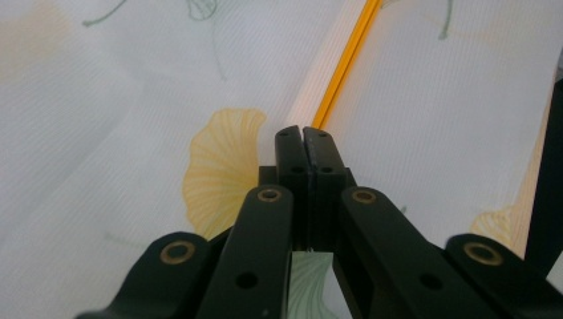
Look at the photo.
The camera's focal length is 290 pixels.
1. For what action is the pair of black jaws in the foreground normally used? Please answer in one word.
Gripping
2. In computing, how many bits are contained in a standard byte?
Eight bits
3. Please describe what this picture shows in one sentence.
A black two-jawed mechanism is positioned at the end of a slender yellow-orange stick, which resembles a pencil, above a pale cloth with a leaf pattern.
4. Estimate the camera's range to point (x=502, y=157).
about 131 mm
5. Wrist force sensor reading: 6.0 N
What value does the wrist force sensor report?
6.0 N
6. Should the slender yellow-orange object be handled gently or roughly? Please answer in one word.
Gently
